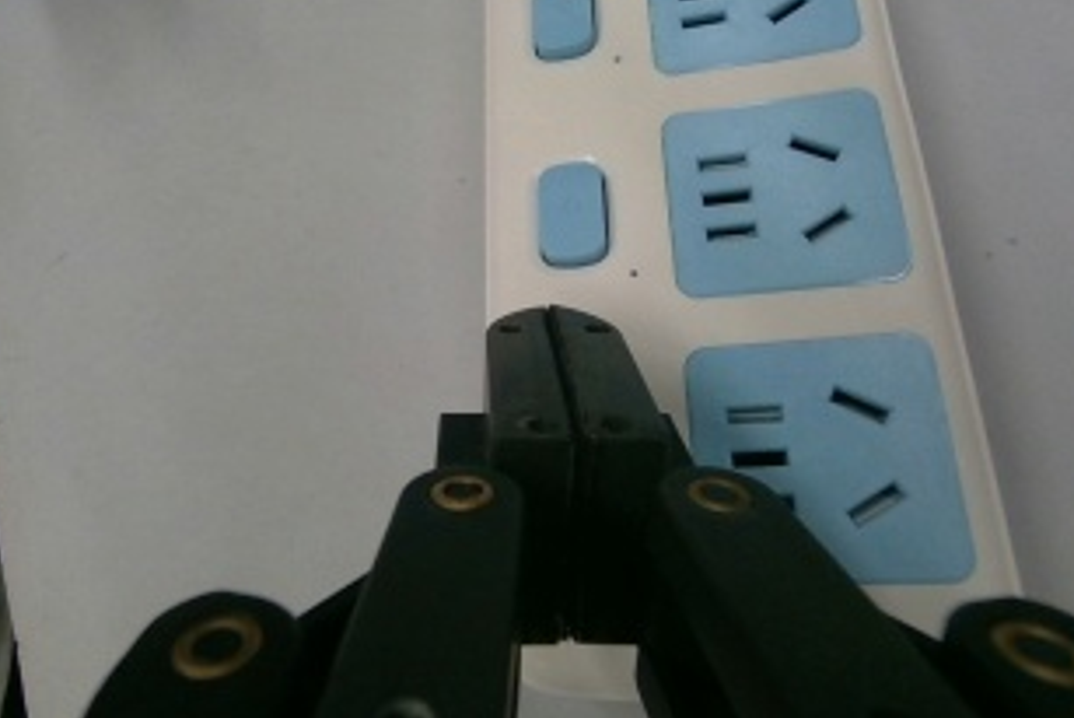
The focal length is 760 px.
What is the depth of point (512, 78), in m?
0.144
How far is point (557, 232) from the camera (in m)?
0.128
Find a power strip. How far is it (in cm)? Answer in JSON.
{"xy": [711, 201], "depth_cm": 12.4}
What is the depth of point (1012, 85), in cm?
14.6
